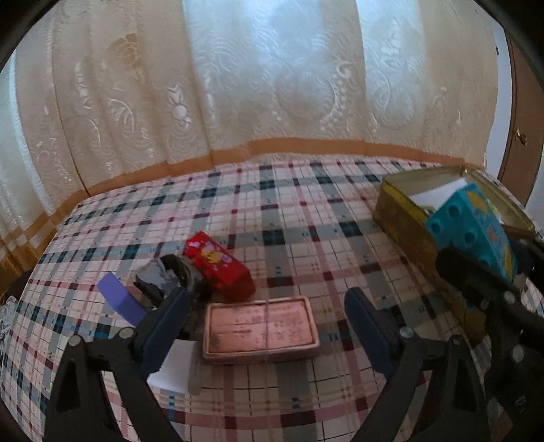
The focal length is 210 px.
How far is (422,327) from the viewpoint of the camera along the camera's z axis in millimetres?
119

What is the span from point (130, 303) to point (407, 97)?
1.601 ft

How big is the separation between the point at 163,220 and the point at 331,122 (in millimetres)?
307

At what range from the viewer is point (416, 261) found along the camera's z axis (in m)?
0.164

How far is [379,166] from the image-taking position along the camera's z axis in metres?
0.325

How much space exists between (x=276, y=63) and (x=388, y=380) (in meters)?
0.384

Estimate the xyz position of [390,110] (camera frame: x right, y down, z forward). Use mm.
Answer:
(230, -225, 283)

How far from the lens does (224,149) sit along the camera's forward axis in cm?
32.7

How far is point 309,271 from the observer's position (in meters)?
0.176

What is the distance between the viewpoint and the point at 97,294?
6.38 inches

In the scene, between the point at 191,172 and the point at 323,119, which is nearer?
the point at 323,119

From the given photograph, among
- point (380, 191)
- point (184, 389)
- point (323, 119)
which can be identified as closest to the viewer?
point (184, 389)

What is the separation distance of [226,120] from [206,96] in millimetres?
54

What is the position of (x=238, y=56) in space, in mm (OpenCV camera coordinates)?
(-41, -266, 229)

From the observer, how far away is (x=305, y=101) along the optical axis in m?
0.290

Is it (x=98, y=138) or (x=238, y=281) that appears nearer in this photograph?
(x=238, y=281)

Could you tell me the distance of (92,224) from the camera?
26.3 centimetres

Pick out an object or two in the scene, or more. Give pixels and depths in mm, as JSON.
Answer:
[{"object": "red carton", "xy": [219, 264], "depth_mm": 146}, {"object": "pink flat box", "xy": [260, 328], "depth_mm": 124}, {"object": "purple block", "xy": [121, 299], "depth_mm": 118}]
